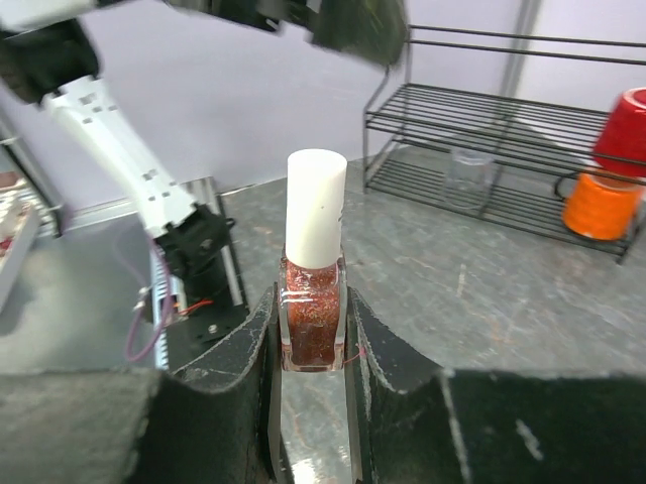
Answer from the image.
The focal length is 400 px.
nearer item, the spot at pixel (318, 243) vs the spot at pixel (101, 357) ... The spot at pixel (318, 243)
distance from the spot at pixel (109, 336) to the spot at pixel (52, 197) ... 33.6 centimeters
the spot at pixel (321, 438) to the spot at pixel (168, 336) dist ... 25.7 centimeters
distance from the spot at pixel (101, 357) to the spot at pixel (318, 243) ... 55.1 centimeters
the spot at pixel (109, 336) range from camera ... 56.4 centimeters
